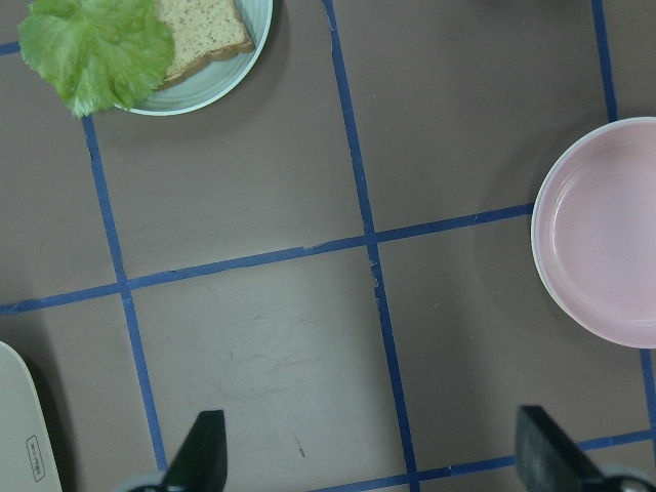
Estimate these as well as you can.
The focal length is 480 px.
Q1. Find the depth of point (401,42).
A1. Its depth is about 44.0 cm.

Q2. Work out how far point (295,407) is from the pink plate at (605,235).
A2. It comes to 33.6 cm.

Q3. What distance separates point (321,43) from point (327,339)?
A3. Approximately 27.9 cm.

Q4. Depth estimate for the pink plate at (605,235), please.
A4. The camera is 44.3 cm from the pink plate at (605,235).

Q5. please estimate depth for point (610,444)
A5. It's roughly 46.4 cm from the lens.

